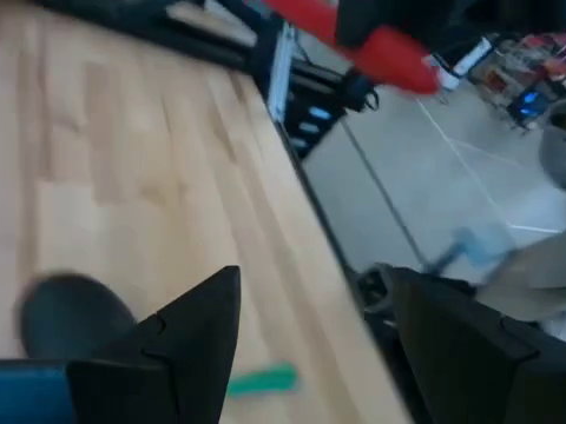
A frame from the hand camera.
greater camera distance (pixel (298, 185), pixel (361, 136)): pixel (361, 136)
greater camera distance (pixel (355, 362), pixel (120, 90)): pixel (120, 90)
greater camera distance (pixel (131, 222), pixel (215, 223)): pixel (215, 223)
estimated 3D distance, pixel (377, 376) to pixel (361, 136): 2.618 meters
pixel (377, 376) camera depth: 0.400 meters
